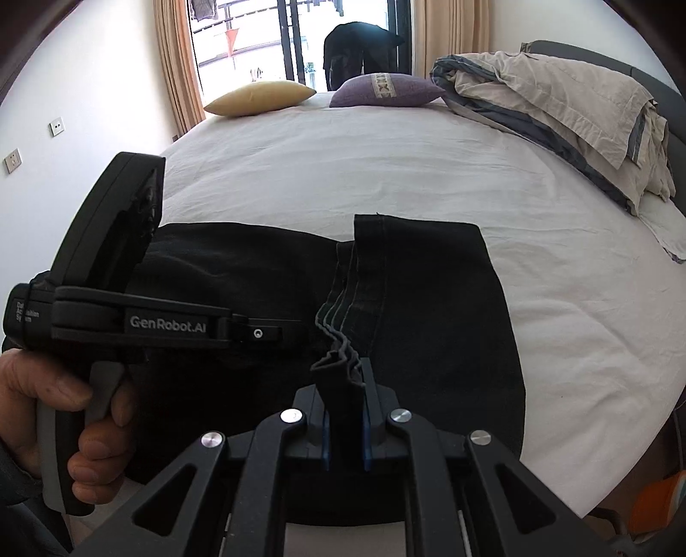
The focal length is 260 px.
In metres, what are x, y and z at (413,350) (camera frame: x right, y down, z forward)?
(0.045, 0.034, 0.162)

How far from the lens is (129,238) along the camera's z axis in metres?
0.093

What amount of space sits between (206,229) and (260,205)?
0.107m

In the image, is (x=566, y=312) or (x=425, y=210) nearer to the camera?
(x=566, y=312)

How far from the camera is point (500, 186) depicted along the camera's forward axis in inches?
13.99

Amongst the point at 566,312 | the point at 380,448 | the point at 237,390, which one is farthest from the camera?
the point at 566,312

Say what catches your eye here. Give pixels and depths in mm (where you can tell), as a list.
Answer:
- sheet [386, 172]: 369 mm
- yellow cushion [257, 99]: 767 mm
- pants [437, 309]
- purple cushion [386, 90]: 738 mm

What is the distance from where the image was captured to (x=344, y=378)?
81 millimetres

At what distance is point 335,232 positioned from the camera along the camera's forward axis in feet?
0.911

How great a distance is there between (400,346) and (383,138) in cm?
48.8

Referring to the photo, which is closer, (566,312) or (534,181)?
(566,312)

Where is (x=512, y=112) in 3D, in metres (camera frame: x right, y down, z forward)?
(0.574, -0.627, 0.585)

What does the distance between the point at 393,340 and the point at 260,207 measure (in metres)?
0.250

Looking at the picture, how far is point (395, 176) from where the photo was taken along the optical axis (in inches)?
14.14

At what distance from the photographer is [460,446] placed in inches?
2.49

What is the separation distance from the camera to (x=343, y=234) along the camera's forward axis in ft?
0.901

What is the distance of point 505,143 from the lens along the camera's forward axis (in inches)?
21.28

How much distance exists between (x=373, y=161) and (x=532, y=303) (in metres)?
0.323
